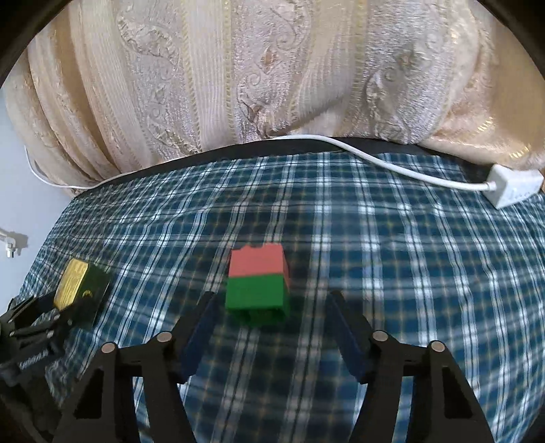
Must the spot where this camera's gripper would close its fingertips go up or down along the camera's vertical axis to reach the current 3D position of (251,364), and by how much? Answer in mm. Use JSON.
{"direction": "down", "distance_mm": 38}

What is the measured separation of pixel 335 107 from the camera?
209 mm

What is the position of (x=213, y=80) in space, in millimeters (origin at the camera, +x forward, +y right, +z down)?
(206, -79, -206)

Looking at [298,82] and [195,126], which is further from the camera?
[195,126]

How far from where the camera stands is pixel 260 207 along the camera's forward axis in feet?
0.638

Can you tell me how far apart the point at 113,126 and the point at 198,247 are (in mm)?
326

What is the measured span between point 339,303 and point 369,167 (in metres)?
0.176

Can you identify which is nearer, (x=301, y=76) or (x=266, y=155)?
(x=301, y=76)

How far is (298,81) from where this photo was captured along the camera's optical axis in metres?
0.190

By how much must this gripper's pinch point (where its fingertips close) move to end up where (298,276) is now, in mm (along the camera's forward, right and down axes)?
(14, 16, -11)

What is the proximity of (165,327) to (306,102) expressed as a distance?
270 millimetres

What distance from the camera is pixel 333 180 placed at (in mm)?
203

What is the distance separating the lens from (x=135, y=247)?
199 mm

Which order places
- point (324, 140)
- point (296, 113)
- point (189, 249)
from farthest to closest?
point (324, 140) → point (296, 113) → point (189, 249)

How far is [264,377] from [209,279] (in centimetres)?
8.4

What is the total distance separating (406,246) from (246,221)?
138mm

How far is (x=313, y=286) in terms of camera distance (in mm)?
136

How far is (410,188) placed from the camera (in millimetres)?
177

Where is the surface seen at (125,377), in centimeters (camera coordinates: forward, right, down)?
(5.2, -5.7, 5.3)

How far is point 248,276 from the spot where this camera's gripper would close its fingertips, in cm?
2.6

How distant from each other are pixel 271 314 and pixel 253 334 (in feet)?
0.088

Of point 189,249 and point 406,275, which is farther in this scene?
point 189,249

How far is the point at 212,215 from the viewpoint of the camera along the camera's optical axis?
0.660 feet

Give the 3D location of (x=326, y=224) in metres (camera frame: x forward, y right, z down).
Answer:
(0.168, 0.043, -0.012)

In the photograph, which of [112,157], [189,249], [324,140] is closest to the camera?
[189,249]

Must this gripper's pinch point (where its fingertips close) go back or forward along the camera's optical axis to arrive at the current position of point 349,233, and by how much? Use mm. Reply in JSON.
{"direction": "forward", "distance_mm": 29}

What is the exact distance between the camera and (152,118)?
25.2cm
